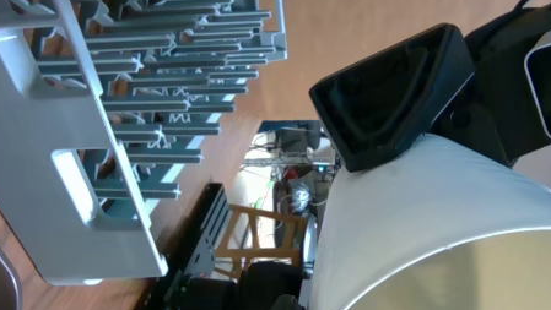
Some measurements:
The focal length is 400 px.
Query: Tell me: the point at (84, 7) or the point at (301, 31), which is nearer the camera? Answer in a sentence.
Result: Weighing the point at (84, 7) against the point at (301, 31) for camera distance, the nearer is the point at (84, 7).
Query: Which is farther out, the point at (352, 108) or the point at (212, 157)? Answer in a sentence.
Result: Out of the point at (352, 108) and the point at (212, 157), the one further from the camera is the point at (212, 157).
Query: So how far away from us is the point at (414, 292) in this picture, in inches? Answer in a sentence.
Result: Relative to the camera, the point at (414, 292) sits at a depth of 4.9 in.
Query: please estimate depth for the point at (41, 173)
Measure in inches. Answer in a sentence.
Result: The distance between the camera and the point at (41, 173) comes out to 10.1 in.
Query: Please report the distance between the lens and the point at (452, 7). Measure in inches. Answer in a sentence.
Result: The image puts the point at (452, 7) at a depth of 28.9 in.
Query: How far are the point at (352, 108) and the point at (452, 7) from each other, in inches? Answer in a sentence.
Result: Going straight from the point at (352, 108) to the point at (452, 7) covers 27.7 in.
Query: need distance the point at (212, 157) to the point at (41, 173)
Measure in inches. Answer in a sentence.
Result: The distance separating the point at (212, 157) and the point at (41, 173) is roughly 14.9 in.
